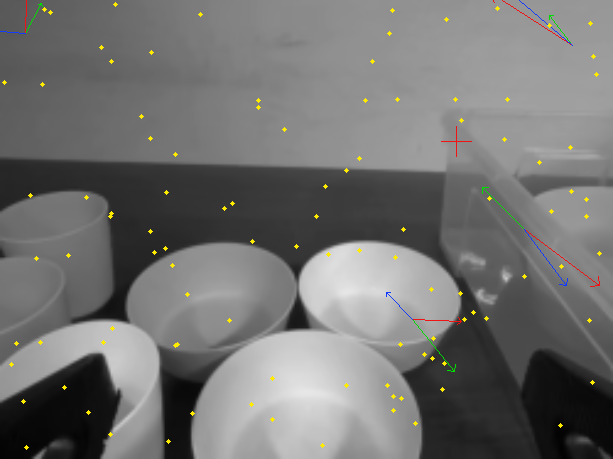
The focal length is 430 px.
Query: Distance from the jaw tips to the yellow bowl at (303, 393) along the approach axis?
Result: around 13.4 cm
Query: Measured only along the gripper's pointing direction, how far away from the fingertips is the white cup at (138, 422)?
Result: around 5.7 cm
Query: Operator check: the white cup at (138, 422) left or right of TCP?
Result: left
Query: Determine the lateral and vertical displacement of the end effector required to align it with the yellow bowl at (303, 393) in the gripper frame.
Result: left 1.3 cm, then down 15.5 cm
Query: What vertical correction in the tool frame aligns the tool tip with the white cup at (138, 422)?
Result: down 8.7 cm
